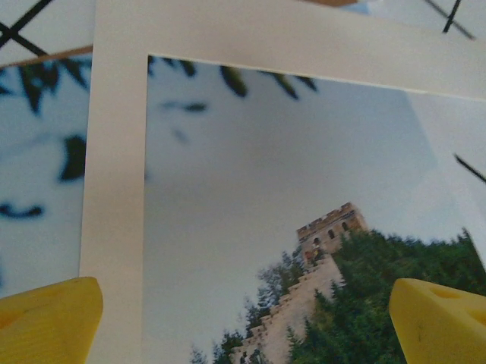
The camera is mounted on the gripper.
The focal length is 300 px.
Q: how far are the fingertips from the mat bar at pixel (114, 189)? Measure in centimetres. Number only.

7.8

